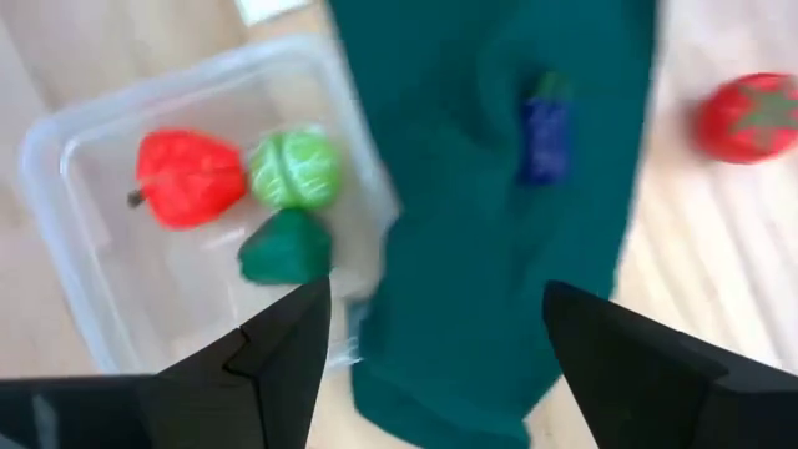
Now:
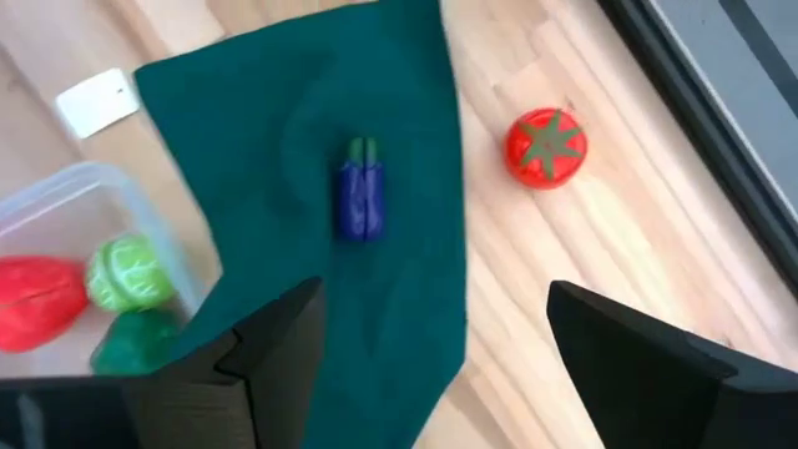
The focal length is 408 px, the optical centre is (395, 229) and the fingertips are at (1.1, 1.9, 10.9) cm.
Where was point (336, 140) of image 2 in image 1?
[527, 70]
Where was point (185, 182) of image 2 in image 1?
[356, 92]
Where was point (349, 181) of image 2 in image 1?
[537, 117]
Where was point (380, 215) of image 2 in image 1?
[563, 158]
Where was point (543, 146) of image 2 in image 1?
[764, 114]
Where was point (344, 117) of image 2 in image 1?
[539, 49]
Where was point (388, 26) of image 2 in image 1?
out of view
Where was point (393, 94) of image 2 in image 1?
[589, 34]
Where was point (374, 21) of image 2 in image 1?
out of view
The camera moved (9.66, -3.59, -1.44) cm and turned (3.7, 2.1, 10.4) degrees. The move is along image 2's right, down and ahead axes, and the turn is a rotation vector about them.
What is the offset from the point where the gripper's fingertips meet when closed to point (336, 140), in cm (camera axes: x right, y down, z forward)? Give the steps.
Match in image 1: (527, 70)
Lens distortion: small
With the camera's turn undone = (527, 70) rotated by (-3.7, -2.1, -10.4) degrees = (480, 82)
Shift in x = 480 - 336 = 144 px
Pixels from centre = 480 - 395 = 85 px
Depth = (focal length * move right - pixels from centre * move ahead) / shift = (408 * 9.66 - 85 * (-1.44)) / 144 = (3941.28 - (-122.4)) / 144 = 4063.68 / 144 = 28.2 cm
Right of the camera = (x - centre x) * depth / focal length = (336 - 395) * 28.2 / 408 = -4.1 cm
Down from the camera = (y - centre y) * depth / focal length = (140 - 229) * 28.2 / 408 = -6.2 cm
From the fingertips = (right, down, depth) - fingertips = (-4.1, -6.2, 28.2) - (1.1, 1.9, 10.9) = (-5.2, -8.1, 17.3) cm
Between the fingers? no
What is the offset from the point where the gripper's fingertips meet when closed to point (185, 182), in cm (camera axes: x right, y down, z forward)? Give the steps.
Match in image 1: (356, 92)
Lens distortion: small
With the camera's turn undone = (356, 92) rotated by (-3.7, -2.1, -10.4) degrees = (320, 130)
Shift in x = 320 - 185 = 135 px
Pixels from centre = 320 - 395 = -75 px
Depth = (focal length * move right - pixels from centre * move ahead) / shift = (408 * 9.66 - (-75) * (-1.44)) / 135 = (3941.28 - 108) / 135 = 3833.28 / 135 = 28.4 cm
Right of the camera ≈ -14.8 cm
Down from the camera ≈ -3.3 cm
From the fingertips = (right, down, depth) - fingertips = (-14.8, -3.3, 28.4) - (1.1, 1.9, 10.9) = (-15.9, -5.2, 17.5) cm
Between the fingers? no
